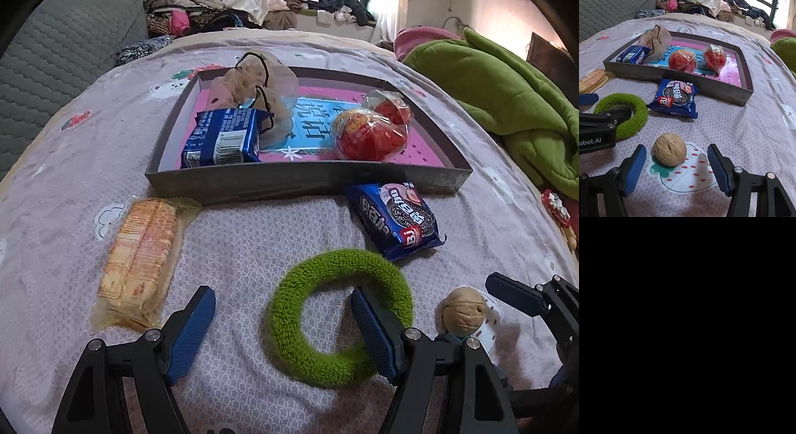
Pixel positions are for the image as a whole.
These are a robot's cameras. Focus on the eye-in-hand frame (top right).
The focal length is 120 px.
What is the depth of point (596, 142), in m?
0.079
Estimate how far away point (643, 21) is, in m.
0.535
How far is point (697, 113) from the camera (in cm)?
15.7
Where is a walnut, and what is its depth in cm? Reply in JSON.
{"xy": [670, 151], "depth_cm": 10.7}
